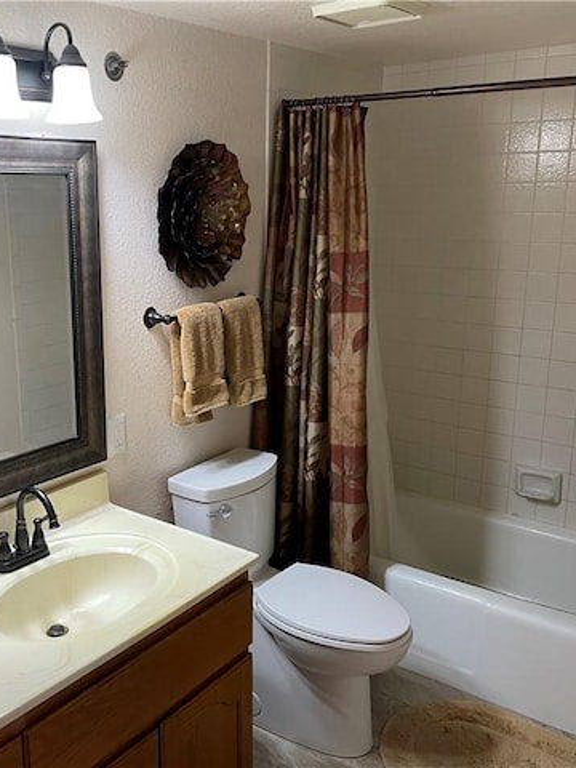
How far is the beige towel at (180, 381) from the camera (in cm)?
233.6
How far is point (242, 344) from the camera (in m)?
2.498
